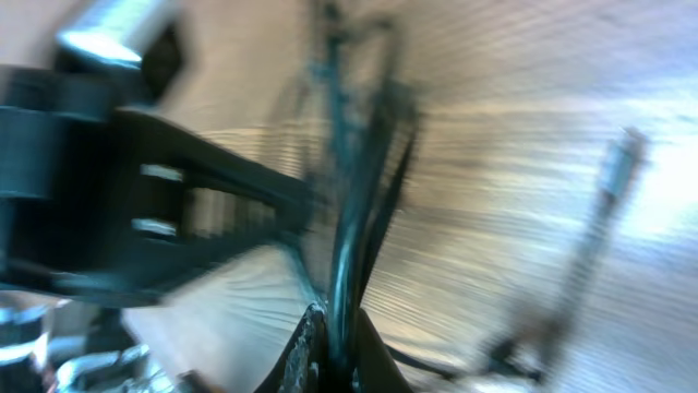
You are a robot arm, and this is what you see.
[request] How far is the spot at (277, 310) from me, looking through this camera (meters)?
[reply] The depth is 0.383 m.
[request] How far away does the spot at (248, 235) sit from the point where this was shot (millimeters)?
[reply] It's roughly 138 mm from the lens.
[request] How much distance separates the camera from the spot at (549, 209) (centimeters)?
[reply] Estimated at 19.8 cm.
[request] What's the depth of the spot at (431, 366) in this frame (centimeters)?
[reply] The camera is 24.8 cm from the spot at (431, 366).
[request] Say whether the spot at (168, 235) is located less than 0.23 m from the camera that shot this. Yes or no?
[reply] yes
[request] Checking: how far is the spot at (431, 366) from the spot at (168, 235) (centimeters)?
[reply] It's about 20.3 cm.
